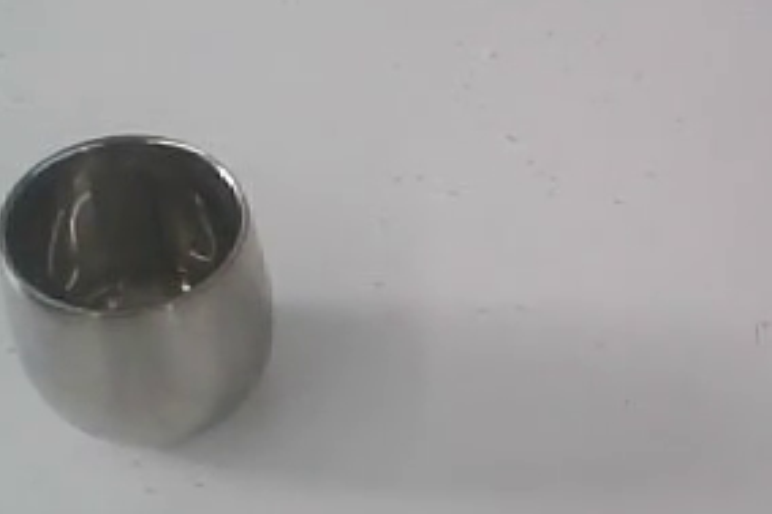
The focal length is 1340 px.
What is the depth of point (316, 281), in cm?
46.8
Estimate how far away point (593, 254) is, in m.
0.487
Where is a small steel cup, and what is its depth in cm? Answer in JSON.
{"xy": [126, 235], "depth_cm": 41.5}
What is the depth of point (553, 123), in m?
0.527
